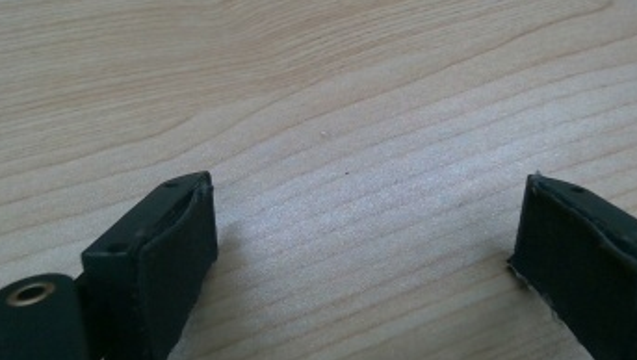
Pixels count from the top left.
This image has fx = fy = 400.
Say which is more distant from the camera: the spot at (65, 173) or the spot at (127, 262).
spot at (65, 173)

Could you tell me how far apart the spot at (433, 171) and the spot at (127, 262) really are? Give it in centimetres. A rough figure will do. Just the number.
9

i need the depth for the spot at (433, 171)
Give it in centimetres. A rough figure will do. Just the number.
12

